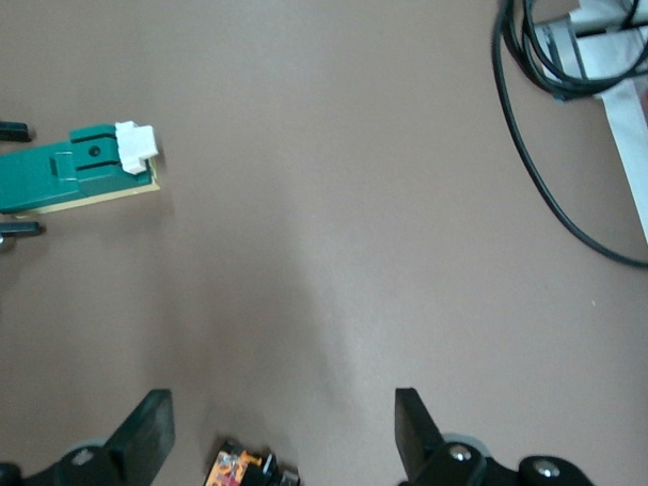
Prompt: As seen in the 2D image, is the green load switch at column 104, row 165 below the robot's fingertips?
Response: no

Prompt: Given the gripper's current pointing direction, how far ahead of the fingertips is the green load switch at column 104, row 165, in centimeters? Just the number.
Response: 16.1

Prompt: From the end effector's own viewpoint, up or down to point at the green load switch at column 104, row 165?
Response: up

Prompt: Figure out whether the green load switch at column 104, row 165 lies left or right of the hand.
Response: left

